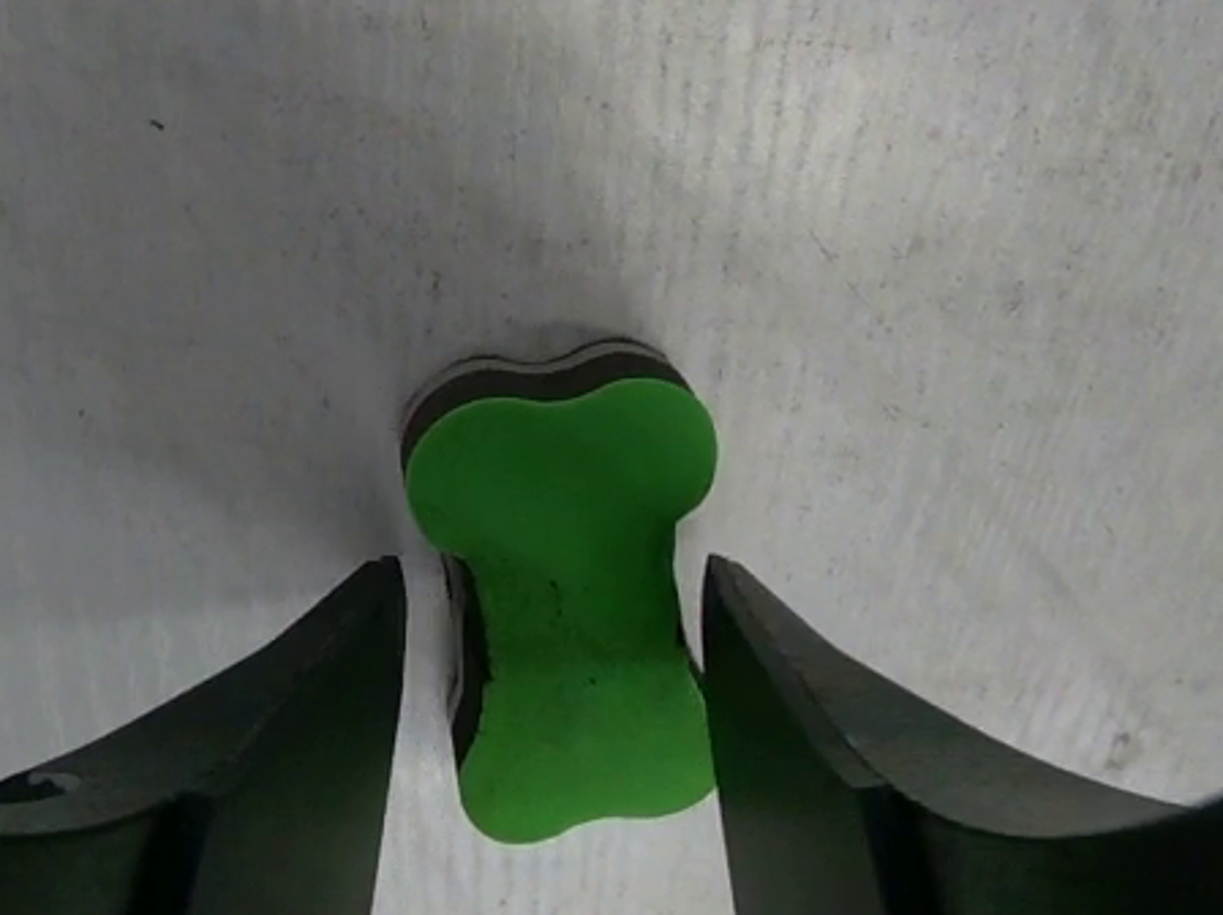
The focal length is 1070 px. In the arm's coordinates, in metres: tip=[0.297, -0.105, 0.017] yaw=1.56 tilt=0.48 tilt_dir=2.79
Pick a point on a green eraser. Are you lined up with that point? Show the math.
Green eraser: pixel (565, 472)
Spot straight below the gripper: (552, 583)
Error right in the picture ≈ 0.001 m
Error up in the picture ≈ 0.022 m
Picture right, in the arm's axes = (cos(yaw), sin(yaw)) = (cos(1.56), sin(1.56)) = (0.011, 1.000)
Picture up, in the arm's axes = (-sin(yaw), cos(yaw)) = (-1.000, 0.011)
Move = error right * picture right + error up * picture up = 0.001 * (0.011, 1.000) + 0.022 * (-1.000, 0.011) = (-0.022, 0.001) m
Goal = tip + move = (0.297, -0.105) + (-0.022, 0.001) = (0.275, -0.104) m
Length of the move = sqrt((-0.022)^2 + 0.001^2) = 0.022 m
Lined up (within 0.02 m)? 0.022 >= 0.02, so no
